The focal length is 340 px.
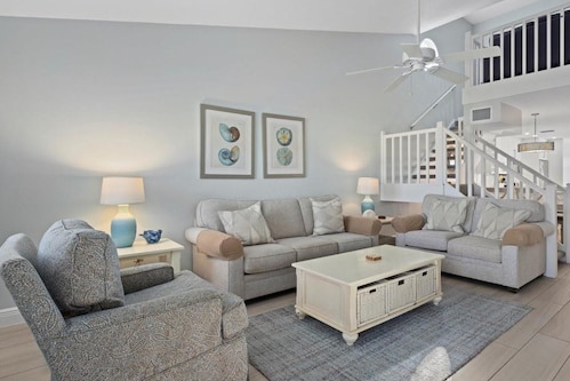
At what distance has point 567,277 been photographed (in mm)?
3574

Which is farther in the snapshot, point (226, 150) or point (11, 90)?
point (226, 150)

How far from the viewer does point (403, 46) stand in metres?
2.69

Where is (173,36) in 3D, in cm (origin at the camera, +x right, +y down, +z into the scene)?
(-115, -160, 357)

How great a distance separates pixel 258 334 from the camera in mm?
2567

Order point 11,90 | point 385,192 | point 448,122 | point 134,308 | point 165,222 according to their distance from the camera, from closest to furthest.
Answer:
point 134,308 → point 11,90 → point 165,222 → point 385,192 → point 448,122

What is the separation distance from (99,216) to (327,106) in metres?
3.17

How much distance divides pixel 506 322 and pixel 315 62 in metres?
3.78

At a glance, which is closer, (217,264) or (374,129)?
(217,264)

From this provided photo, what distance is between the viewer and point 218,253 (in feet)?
9.86

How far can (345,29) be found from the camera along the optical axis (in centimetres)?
412

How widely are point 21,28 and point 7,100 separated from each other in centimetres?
60

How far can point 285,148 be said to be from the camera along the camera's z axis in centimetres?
446

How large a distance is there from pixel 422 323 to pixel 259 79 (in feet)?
10.5

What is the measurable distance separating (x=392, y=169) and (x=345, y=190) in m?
0.94

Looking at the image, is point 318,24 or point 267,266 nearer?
point 267,266

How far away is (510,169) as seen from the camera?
424 cm

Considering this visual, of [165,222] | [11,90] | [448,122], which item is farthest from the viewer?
[448,122]

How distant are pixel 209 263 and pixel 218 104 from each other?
69.9 inches

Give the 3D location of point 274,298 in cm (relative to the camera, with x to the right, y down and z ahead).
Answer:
(-9, 105, 337)

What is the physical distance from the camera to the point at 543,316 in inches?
104

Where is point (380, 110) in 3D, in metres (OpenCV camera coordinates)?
(1.66, -1.37, 5.66)

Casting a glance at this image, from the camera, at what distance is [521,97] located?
489 cm
